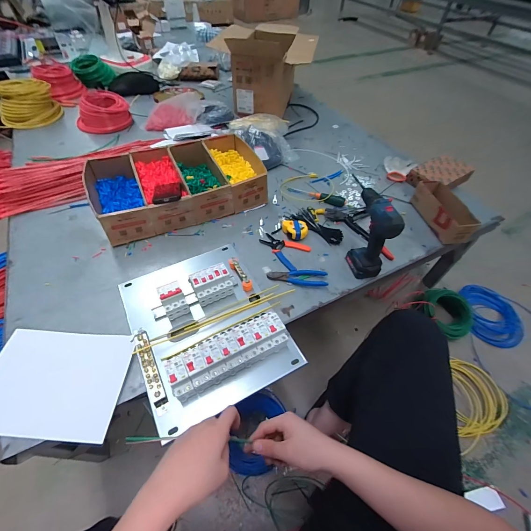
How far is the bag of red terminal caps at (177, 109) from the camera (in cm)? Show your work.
Endpoints: (146, 121), (203, 108)
Actual size ~ 27.8 cm
Apparent size = sqrt((203 - 146)**2 + (121 - 108)**2) = 58 px
Focal length ~ 280 px
Distance from the camera = focal length * actual size / apparent size = 280 * 27.8 / 58 = 134.2 cm
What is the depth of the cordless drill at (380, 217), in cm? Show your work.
Endpoints: (370, 187), (363, 279)
Actual size ~ 25.7 cm
Apparent size = sqrt((370 - 363)**2 + (279 - 187)**2) = 92 px
Distance from the camera = focal length * actual size / apparent size = 280 * 25.7 / 92 = 78.2 cm
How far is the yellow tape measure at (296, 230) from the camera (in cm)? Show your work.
Endpoints: (281, 229), (308, 229)
Actual size ~ 8.6 cm
Apparent size = 308 - 281 = 27 px
Distance from the camera = focal length * actual size / apparent size = 280 * 8.6 / 27 = 89.2 cm
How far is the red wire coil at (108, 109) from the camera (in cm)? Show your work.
Endpoints: (76, 120), (133, 120)
Actual size ~ 27.1 cm
Apparent size = 133 - 76 = 57 px
Distance from the camera = focal length * actual size / apparent size = 280 * 27.1 / 57 = 133.1 cm
